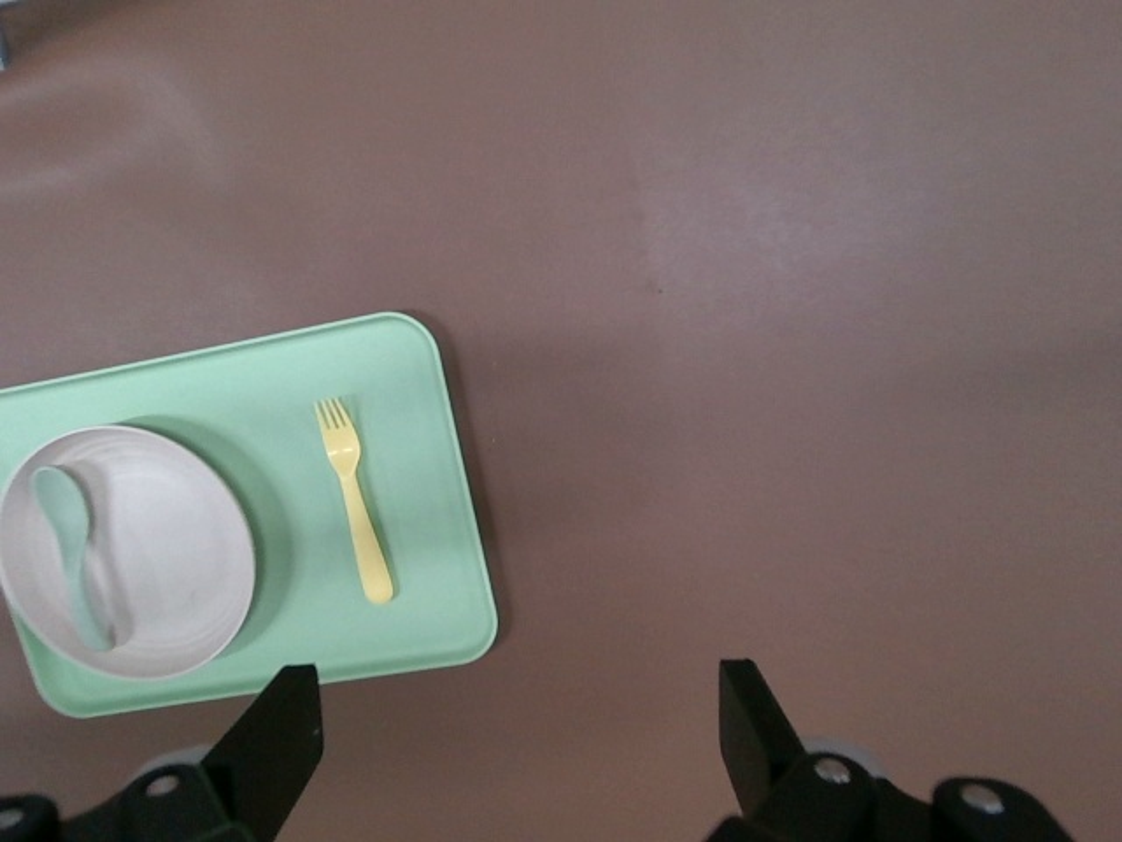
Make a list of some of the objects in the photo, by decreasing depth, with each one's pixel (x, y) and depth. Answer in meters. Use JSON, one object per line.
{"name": "white plate", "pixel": [172, 555], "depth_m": 0.521}
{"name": "light green spoon", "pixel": [62, 500], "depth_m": 0.506}
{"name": "green tray", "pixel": [244, 409], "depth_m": 0.496}
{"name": "yellow fork", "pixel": [342, 444], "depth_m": 0.493}

